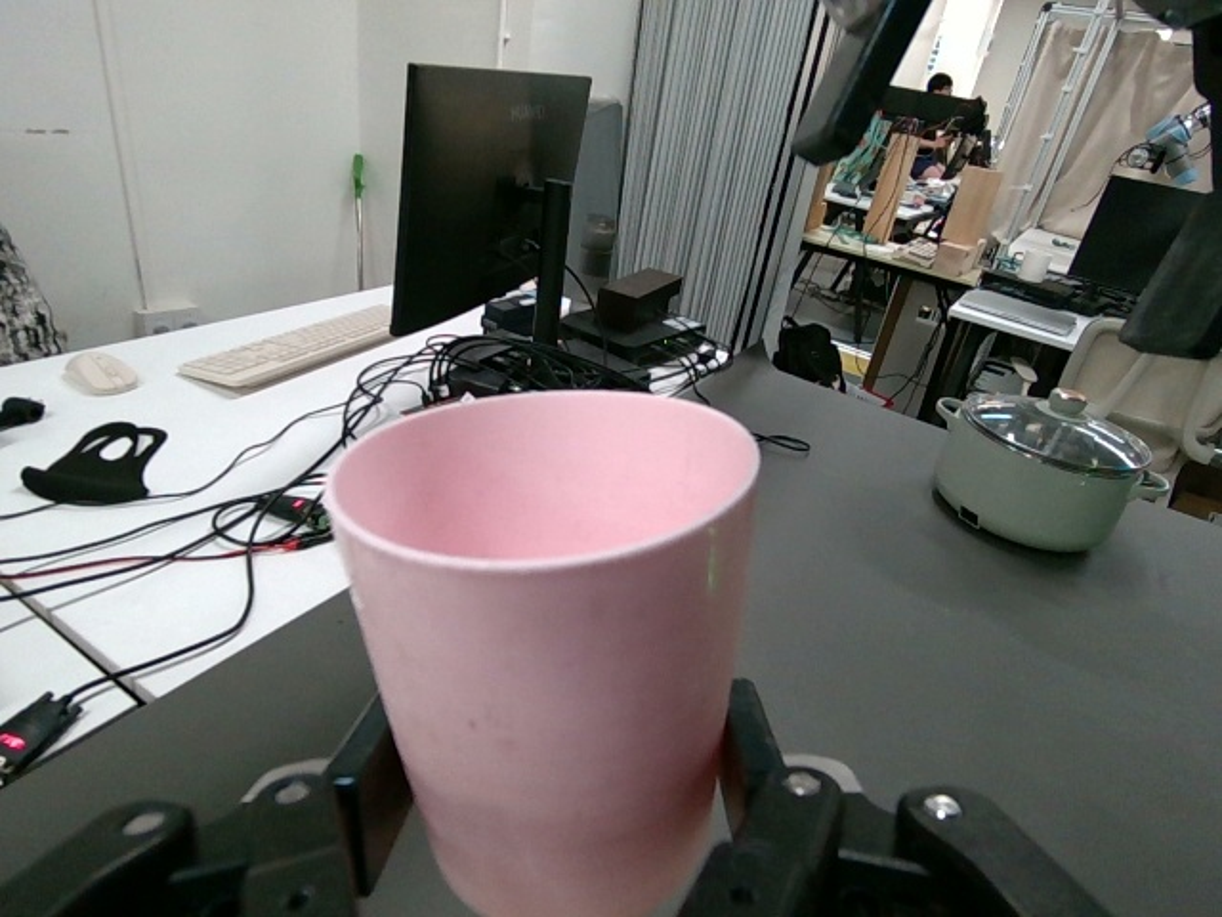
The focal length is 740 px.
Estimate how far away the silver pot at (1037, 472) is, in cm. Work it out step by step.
Actual size ≈ 21.4 cm
Edges: (1053, 392), (1053, 549)
Apparent size = 549 - 392 = 157 px
Distance from the camera = focal length × actual size / apparent size = 740 × 21.4 / 157 = 100.9 cm
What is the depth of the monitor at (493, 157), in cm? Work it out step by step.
Actual size ≈ 30.4 cm
Edges: (483, 302), (499, 72)
Apparent size = √((499 - 483)² + (302 - 72)²) = 231 px
Distance from the camera = focal length × actual size / apparent size = 740 × 30.4 / 231 = 97.4 cm
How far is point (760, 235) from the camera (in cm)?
136.6
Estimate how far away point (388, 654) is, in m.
0.107
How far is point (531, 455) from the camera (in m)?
0.154
